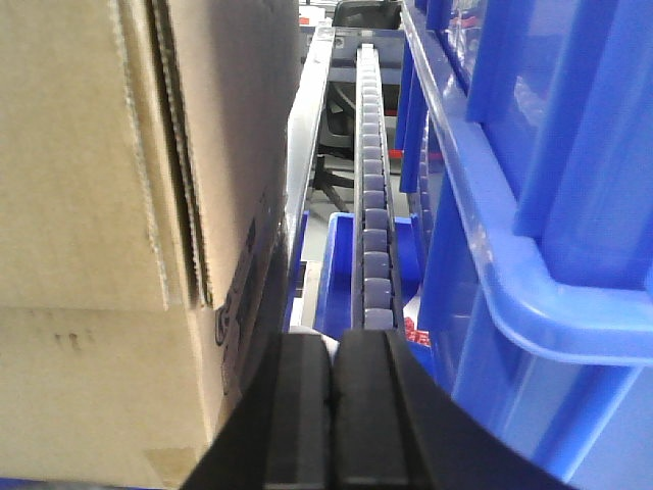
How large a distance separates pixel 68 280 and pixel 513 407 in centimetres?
16.7

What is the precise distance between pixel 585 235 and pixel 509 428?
9.3cm

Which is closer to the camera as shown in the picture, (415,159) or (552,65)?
(552,65)

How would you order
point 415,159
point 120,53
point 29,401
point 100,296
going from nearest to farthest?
point 120,53, point 100,296, point 29,401, point 415,159

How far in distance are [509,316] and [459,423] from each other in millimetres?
88

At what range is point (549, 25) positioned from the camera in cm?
18.9

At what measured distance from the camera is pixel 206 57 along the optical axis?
167mm

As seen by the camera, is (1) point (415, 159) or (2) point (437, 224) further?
(1) point (415, 159)

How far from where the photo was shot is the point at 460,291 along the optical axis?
0.293 metres

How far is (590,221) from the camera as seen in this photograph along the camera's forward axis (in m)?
0.151

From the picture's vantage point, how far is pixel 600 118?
0.144 meters

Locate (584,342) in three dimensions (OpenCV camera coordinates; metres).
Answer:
(0.074, 0.033, 0.147)

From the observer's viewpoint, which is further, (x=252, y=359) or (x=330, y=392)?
(x=252, y=359)

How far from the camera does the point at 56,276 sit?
0.157 metres

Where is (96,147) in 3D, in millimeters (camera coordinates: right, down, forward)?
(-60, -21, 134)

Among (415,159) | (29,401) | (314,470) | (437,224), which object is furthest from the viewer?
(415,159)

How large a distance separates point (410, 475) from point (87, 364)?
0.164 meters

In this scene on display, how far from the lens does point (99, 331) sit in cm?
18.5

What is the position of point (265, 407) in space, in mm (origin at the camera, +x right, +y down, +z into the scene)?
(-10, 30, 83)

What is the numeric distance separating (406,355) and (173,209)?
3.40 inches

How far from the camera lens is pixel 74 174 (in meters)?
0.138

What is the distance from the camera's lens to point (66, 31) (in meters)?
0.119

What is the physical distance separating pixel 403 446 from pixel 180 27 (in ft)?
0.397
